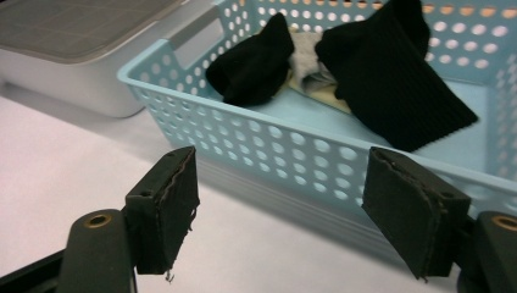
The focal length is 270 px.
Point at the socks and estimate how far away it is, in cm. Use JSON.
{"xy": [254, 65], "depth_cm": 26.6}
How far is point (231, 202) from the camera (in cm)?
21.6
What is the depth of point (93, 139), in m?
0.291
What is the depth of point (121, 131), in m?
0.295
